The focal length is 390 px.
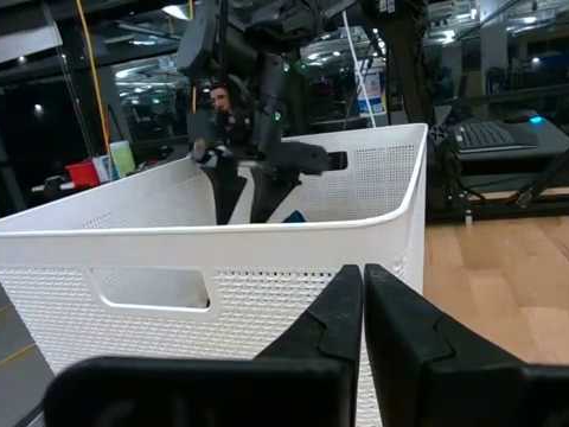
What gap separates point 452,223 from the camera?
2.342ft

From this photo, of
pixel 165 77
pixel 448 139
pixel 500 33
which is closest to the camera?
pixel 448 139

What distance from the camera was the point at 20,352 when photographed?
2102 mm

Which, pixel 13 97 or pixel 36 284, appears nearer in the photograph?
pixel 36 284

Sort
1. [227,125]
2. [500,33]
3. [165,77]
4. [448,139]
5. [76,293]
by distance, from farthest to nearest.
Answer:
1. [165,77]
2. [500,33]
3. [448,139]
4. [227,125]
5. [76,293]

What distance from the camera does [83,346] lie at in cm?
26.3

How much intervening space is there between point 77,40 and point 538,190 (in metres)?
3.780

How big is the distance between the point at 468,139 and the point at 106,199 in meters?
1.003

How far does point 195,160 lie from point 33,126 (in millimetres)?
3920

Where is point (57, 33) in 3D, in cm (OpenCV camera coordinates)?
(-188.6, -149.8, 333.3)

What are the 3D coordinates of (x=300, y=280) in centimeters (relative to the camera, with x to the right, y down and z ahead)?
(0.8, 3.2, 18.5)

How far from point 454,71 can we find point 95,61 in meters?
3.131

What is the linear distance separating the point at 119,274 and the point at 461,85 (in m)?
3.334

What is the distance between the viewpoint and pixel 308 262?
179 millimetres

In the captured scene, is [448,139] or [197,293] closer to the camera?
[197,293]

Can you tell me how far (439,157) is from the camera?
69.0 centimetres

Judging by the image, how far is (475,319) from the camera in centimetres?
42.4

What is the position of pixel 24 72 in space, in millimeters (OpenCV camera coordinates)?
(-2272, -1231, 3521)

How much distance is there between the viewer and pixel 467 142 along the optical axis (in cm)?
102.2

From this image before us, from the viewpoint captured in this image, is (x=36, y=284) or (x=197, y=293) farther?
(x=197, y=293)

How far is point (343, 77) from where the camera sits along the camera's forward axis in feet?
10.161

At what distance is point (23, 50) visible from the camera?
3.399 m
